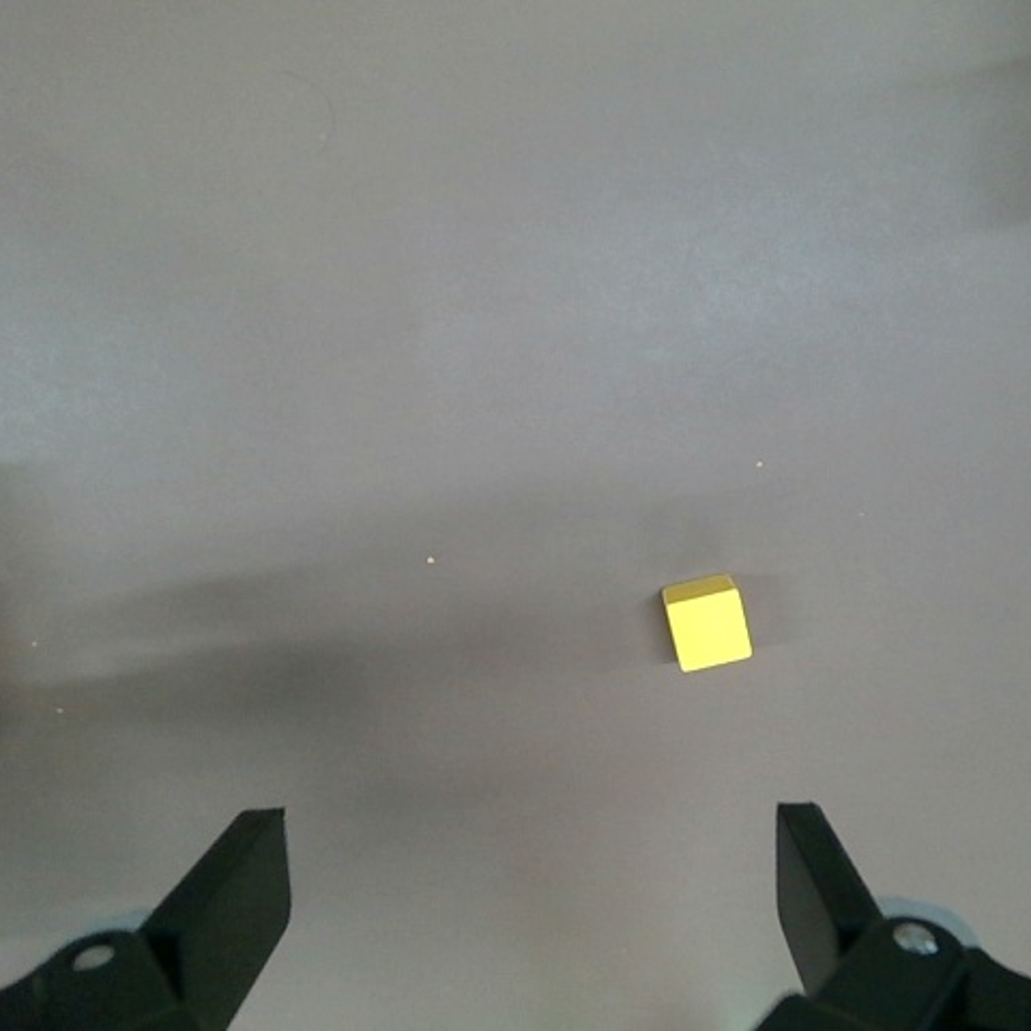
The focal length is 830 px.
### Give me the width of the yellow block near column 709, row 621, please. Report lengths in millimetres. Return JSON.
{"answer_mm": 52}

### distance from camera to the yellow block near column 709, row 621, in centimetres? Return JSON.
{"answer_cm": 55.7}

